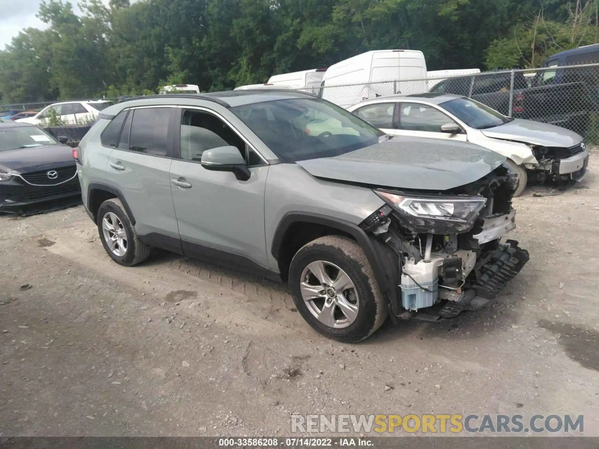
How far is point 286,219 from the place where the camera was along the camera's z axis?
3609 mm

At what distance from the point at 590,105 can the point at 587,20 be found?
40.1 feet

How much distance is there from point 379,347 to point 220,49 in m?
29.6

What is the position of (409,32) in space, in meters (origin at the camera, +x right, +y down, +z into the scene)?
(5.58, -9.73, 24.09)

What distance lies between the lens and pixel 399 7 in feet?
76.9

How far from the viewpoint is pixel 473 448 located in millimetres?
2615

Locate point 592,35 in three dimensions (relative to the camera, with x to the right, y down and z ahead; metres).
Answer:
(11.64, -7.52, 18.84)

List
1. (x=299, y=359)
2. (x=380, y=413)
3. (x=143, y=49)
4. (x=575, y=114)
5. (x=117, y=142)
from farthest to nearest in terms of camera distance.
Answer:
(x=143, y=49)
(x=575, y=114)
(x=117, y=142)
(x=299, y=359)
(x=380, y=413)

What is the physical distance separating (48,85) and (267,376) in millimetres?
50541

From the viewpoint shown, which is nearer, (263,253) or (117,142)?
(263,253)

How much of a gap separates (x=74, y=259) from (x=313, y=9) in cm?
2519

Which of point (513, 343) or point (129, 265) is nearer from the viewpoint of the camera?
point (513, 343)

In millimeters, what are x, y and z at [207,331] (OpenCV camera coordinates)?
(-780, 909, 4016)

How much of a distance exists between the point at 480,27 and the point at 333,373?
2573 centimetres

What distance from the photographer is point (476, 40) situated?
2484 cm

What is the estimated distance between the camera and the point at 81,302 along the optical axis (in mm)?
4746

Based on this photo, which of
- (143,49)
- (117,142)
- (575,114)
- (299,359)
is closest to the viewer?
(299,359)

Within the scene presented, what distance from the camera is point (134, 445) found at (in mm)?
2779

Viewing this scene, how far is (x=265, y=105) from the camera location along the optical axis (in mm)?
4336

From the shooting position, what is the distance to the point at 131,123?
16.8 feet

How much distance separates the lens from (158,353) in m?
3.74

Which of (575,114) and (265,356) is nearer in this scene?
(265,356)

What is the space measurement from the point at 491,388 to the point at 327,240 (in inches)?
57.7
